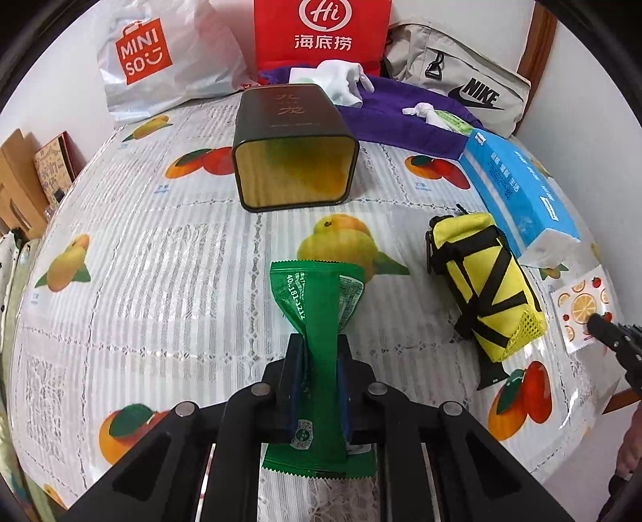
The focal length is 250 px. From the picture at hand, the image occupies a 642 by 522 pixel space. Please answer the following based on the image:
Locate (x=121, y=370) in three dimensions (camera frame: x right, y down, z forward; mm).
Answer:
(-120, 56, 108)

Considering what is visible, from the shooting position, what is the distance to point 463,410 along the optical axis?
62 mm

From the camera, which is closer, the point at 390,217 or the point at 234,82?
the point at 390,217

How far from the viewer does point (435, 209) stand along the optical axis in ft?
0.65

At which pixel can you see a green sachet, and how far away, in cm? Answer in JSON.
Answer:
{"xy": [318, 341], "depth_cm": 11.0}

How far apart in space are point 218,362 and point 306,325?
5.4cm

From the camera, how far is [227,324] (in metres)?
0.13

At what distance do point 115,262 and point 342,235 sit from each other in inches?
7.04

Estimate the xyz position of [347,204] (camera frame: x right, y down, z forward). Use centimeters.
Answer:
(2.4, -5.9, 18.8)

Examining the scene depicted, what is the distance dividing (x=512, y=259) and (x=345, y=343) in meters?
0.14

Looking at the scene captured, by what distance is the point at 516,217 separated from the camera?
6.47 inches

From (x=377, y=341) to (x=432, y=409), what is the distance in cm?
6.4

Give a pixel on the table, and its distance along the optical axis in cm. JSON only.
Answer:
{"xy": [160, 281], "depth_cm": 14.1}

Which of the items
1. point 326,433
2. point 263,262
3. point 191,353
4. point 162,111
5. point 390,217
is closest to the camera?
point 326,433

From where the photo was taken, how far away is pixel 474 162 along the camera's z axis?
218mm

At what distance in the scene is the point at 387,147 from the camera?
24.1 cm

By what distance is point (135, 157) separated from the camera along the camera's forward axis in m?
0.21

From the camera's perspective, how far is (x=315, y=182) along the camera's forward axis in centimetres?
16.3

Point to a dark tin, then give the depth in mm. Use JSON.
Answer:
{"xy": [295, 160], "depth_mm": 143}

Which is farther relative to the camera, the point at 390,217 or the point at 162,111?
the point at 162,111
